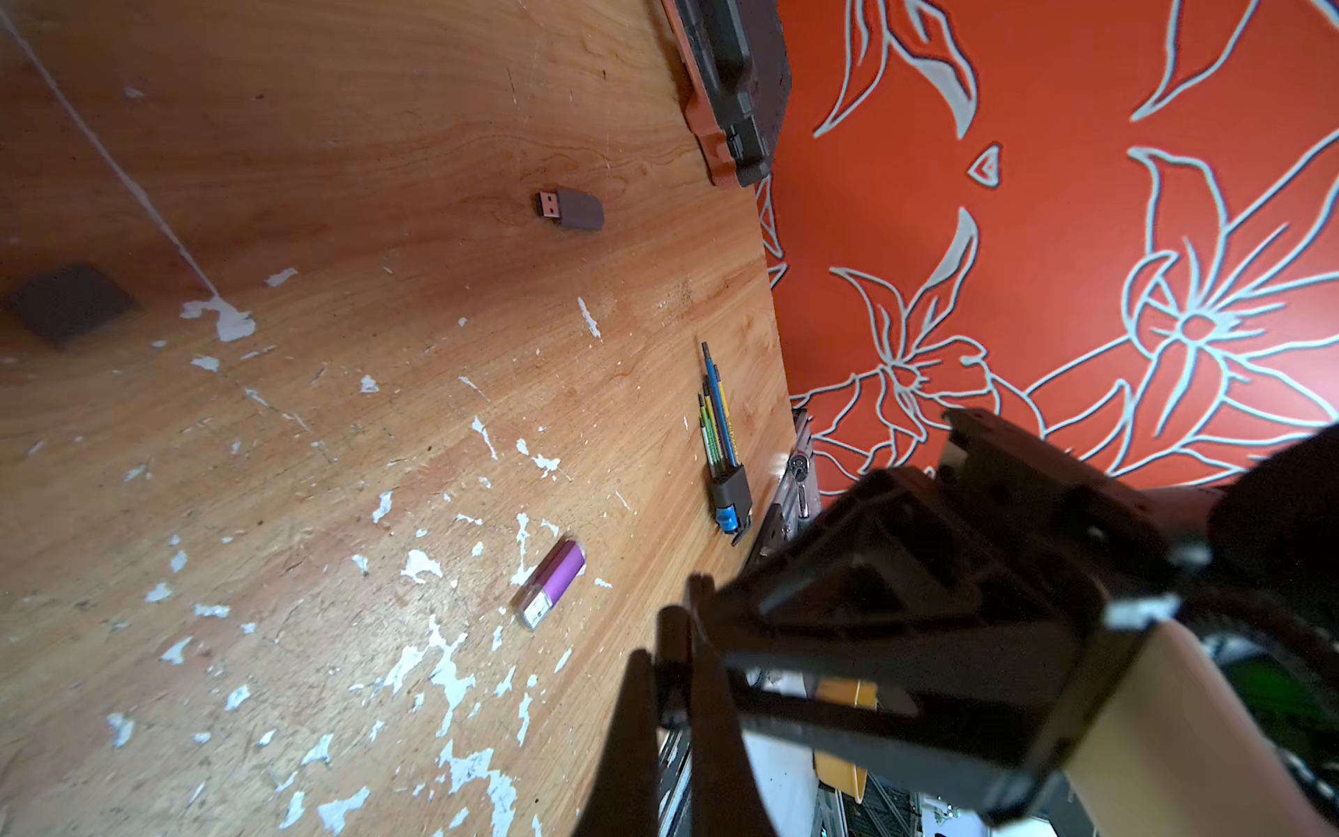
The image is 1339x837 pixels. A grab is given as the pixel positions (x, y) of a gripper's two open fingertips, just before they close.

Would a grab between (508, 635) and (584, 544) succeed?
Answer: Yes

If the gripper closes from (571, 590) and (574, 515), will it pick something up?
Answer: No

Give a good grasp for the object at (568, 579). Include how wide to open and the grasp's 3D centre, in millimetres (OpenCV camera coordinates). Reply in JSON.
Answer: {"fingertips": [[492, 653], [593, 527]], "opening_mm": 86, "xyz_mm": [-70, 91, 257]}

